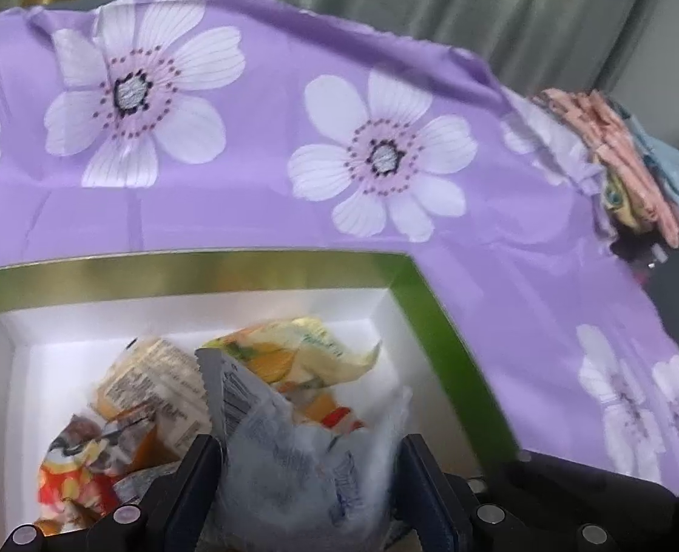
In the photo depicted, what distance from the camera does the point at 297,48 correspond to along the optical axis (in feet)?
1.181

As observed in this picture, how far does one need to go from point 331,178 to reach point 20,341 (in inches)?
13.64

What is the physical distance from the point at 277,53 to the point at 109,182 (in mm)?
226

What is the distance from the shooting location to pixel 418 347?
0.237 meters

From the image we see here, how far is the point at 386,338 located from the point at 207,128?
0.284 meters

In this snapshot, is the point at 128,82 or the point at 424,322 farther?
the point at 128,82

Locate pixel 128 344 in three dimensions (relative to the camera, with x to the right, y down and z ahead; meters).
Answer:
(-0.130, 0.038, 0.202)

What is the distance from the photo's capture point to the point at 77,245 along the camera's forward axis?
0.245m

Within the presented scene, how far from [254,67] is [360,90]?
12.4 centimetres

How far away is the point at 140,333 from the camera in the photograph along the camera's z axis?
20.6 centimetres

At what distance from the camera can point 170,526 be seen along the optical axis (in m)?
0.060

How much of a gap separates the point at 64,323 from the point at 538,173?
56.7 centimetres

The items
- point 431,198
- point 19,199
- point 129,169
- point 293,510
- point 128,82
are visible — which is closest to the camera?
point 293,510

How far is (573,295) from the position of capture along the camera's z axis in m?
0.480

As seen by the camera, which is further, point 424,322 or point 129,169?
point 129,169

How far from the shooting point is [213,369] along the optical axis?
0.304 ft

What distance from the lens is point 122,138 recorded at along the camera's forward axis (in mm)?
326

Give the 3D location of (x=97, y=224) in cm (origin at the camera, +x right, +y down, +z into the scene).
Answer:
(-20.3, -5.2, 27.0)

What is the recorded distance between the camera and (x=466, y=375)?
0.198 meters

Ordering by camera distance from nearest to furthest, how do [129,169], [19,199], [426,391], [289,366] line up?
[289,366], [426,391], [19,199], [129,169]

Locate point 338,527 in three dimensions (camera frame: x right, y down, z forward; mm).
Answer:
(1, 64, 80)

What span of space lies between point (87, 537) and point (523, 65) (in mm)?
1281

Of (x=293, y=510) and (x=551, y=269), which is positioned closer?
(x=293, y=510)
